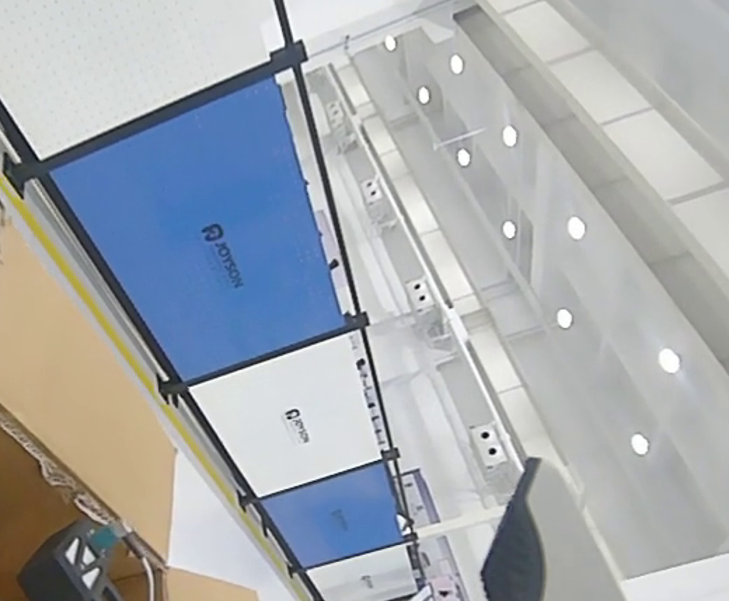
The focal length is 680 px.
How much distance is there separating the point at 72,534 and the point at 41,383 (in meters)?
0.12

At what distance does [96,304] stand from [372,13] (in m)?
4.81

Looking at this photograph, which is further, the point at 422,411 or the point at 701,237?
the point at 422,411

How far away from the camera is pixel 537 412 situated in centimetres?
703.2

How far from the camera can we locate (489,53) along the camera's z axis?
710.8 cm

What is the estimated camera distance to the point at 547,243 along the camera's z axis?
713.4cm

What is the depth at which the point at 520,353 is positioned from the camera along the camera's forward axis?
7252 mm

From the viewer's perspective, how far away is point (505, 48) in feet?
23.13

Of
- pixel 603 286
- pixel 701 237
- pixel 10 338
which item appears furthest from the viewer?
pixel 603 286

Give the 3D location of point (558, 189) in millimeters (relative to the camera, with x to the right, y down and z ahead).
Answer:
(1685, -951, 6892)

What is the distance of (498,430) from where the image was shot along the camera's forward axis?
6.75 m

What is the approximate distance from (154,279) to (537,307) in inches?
204.46

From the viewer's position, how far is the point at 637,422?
6629 millimetres

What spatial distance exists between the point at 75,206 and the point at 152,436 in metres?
2.29

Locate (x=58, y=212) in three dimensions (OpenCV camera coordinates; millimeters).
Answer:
(-1203, -380, 2590)

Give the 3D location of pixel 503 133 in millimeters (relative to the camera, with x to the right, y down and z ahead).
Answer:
(1305, -1596, 7512)

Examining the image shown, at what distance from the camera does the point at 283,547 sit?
15.513 ft

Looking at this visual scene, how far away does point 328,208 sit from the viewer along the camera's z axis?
2.94 metres

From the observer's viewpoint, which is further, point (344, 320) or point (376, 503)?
point (376, 503)

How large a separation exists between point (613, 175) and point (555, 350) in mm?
1777

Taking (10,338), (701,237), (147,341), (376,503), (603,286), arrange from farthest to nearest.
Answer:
(603,286)
(701,237)
(376,503)
(147,341)
(10,338)

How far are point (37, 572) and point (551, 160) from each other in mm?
6990
